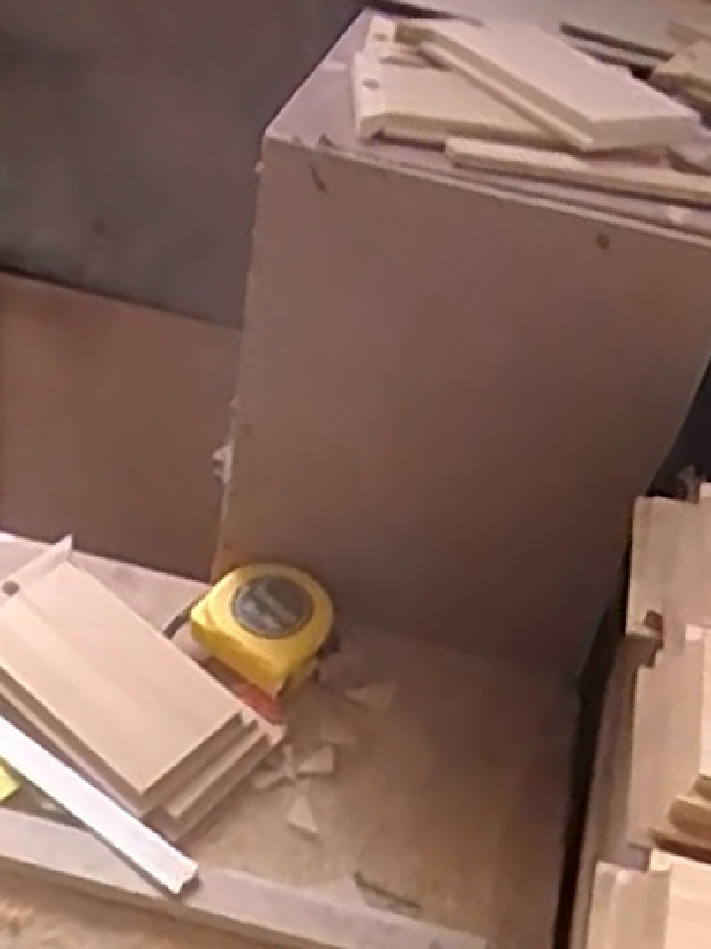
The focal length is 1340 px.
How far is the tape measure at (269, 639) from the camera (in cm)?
59.4
